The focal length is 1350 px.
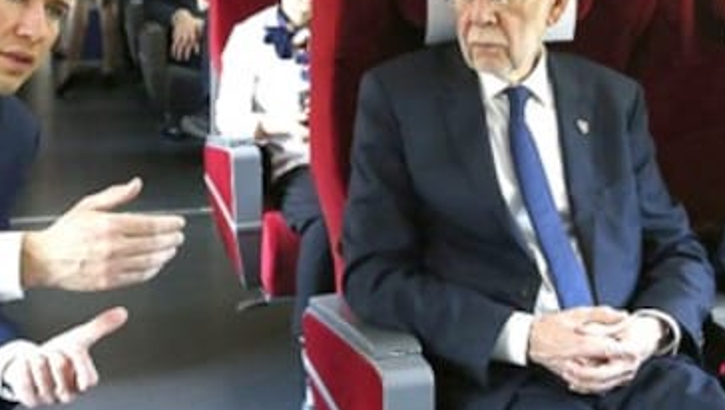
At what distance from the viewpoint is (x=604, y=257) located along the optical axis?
2043 mm

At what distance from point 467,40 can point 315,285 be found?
1030 millimetres

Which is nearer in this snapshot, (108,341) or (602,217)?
(602,217)

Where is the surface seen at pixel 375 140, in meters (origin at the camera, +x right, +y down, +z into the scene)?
(0.02, -0.10, 2.04)

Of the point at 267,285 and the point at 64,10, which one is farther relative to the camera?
the point at 267,285

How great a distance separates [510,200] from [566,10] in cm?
35

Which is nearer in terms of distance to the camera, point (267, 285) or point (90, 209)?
point (90, 209)

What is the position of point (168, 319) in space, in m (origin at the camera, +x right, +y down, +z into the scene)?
(-0.54, 0.32, 3.77)

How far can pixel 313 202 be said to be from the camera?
3141 millimetres

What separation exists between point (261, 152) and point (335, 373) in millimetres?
1461

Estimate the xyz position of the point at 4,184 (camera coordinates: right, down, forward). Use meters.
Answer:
(-0.50, -0.03, 1.94)

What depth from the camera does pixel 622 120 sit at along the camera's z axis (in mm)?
2131

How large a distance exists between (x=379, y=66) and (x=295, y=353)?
153cm

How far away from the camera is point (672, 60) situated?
7.80ft

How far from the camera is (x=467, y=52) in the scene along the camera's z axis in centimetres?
208

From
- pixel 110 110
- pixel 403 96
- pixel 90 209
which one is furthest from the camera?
pixel 110 110

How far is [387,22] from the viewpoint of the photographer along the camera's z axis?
219cm

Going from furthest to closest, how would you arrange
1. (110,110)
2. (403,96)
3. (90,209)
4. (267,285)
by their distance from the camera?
(110,110)
(267,285)
(403,96)
(90,209)

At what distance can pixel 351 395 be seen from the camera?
6.15 ft

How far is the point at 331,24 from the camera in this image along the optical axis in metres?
2.16

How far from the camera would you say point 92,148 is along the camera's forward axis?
6068 millimetres

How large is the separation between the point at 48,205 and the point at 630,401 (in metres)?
3.41

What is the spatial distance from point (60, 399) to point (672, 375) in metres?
0.83
